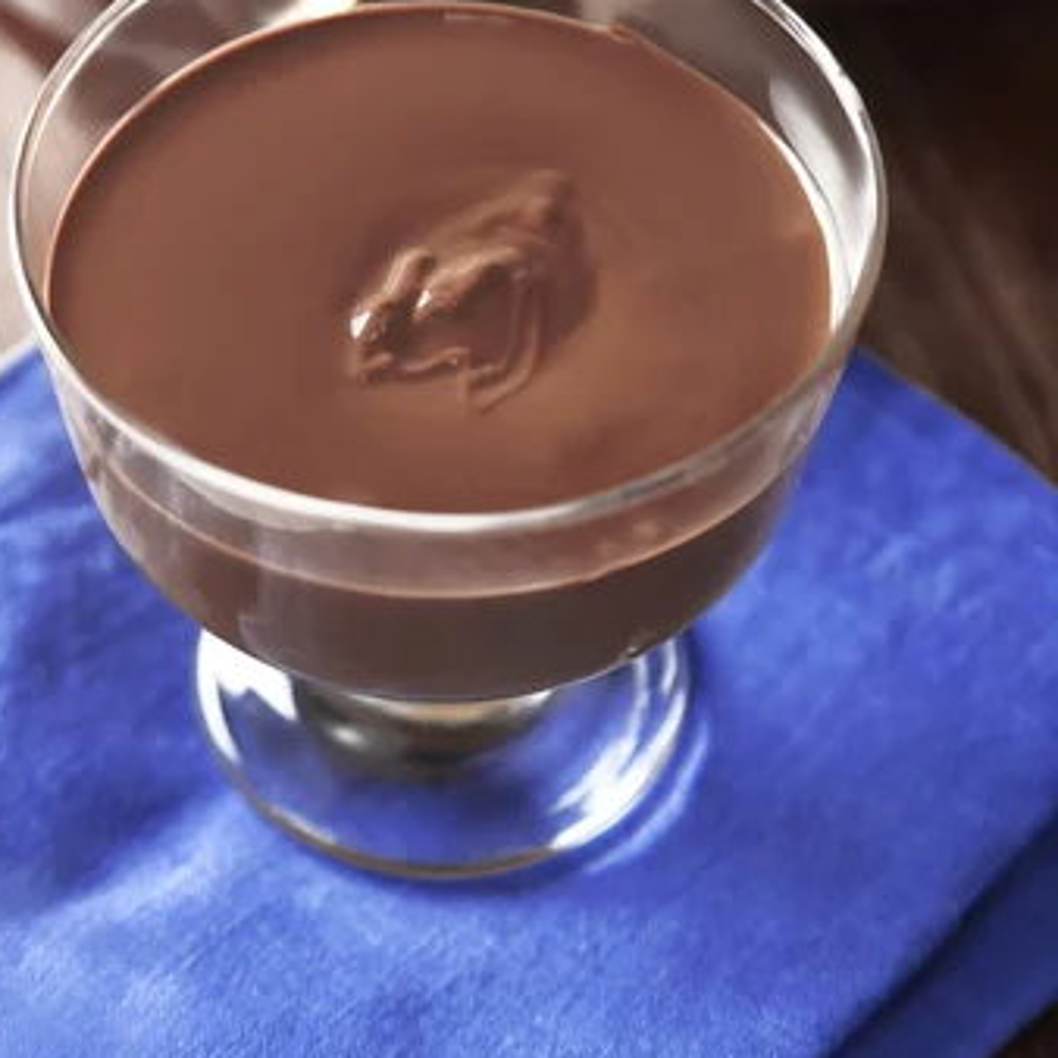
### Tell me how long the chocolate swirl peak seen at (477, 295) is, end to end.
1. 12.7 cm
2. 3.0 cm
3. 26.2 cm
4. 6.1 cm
2

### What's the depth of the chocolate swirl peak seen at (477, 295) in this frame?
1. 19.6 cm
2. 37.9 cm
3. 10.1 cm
2

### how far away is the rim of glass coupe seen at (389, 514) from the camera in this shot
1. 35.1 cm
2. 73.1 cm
1

